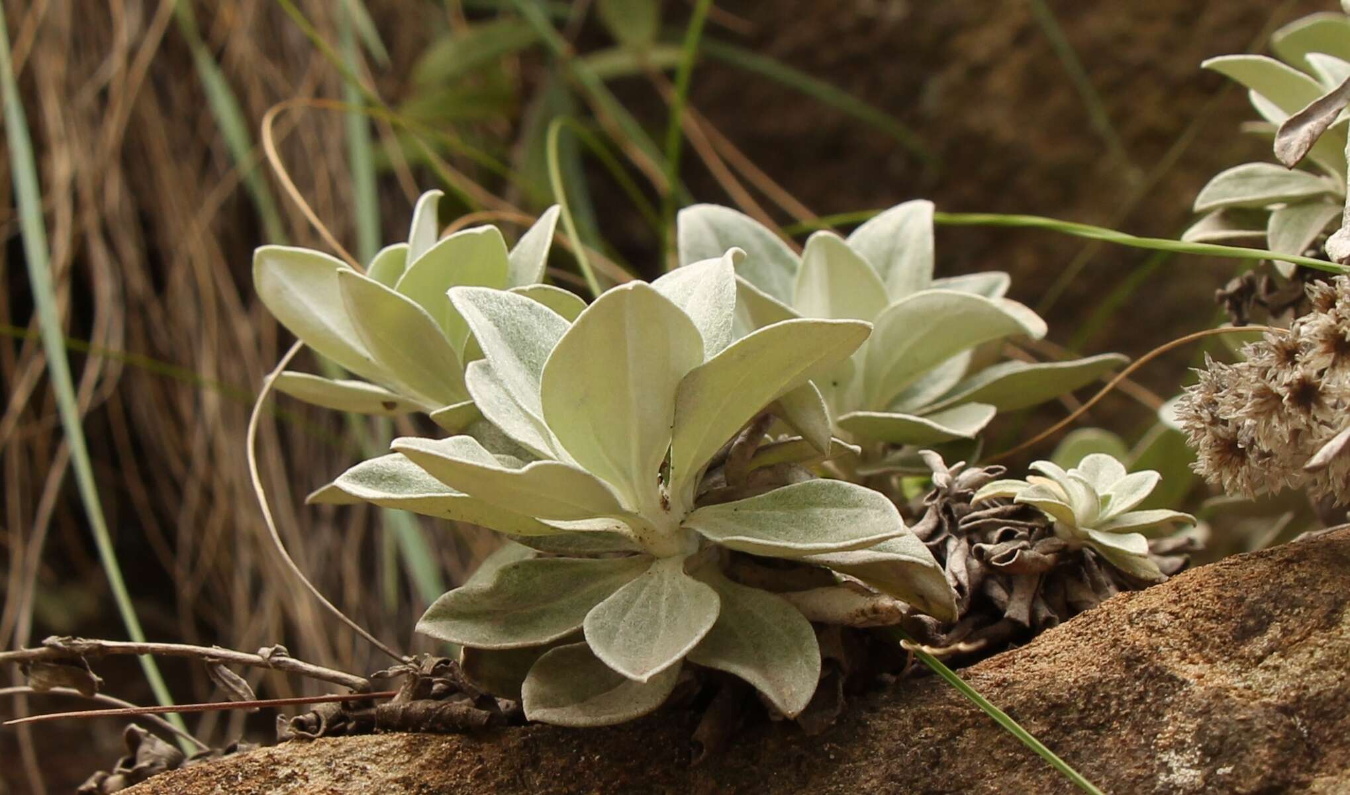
### Work out how far the woolly leaf at <528, 602> is from the camera's viewpoint. (in m)
Roughly 0.323 m.

### The broad pale green leaf at <419, 496> is how far from the camera? (in m)
Roughly 0.303 m.

### Between the woolly leaf at <528, 602> and the broad pale green leaf at <419, 496>, how far is it? (in m)
Roughly 0.035 m.

### Estimate depth: the leaf rosette at <645, 498>. (in m)
Roughly 0.319 m.

### Checking: how far is the spot at <1211, 592> from my camera right now? (in m)
Roughly 0.321 m.

### Please report the distance between the lens and the spot at <564, 561>. (in m)
Roughly 0.330 m.

### Distance of the spot at <1232, 641> from the lens? (in m)
Roughly 0.312 m.

